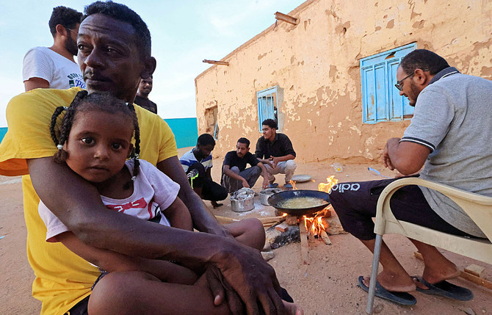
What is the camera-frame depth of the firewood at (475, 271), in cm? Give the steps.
Opposite edges: (463, 268), (484, 275)
Actual size across the view ≈ 17.1 cm
Size in pixels = √((484 - 463)² + (275 - 268)²) = 22 px
Focal length ≈ 250 px
Distance from the camera = focal length × actual size / size in pixels = 250 × 17.1 / 22 = 194.3 cm
